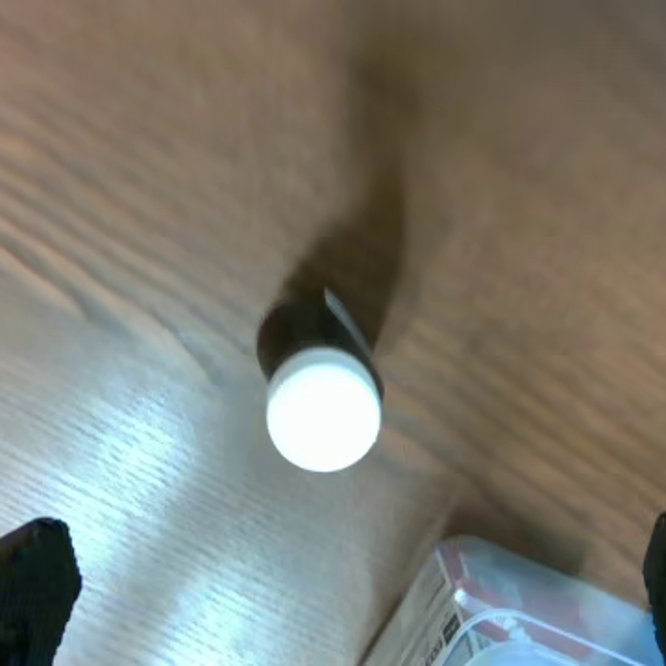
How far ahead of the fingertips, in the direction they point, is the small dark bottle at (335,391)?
Estimated 59 millimeters.
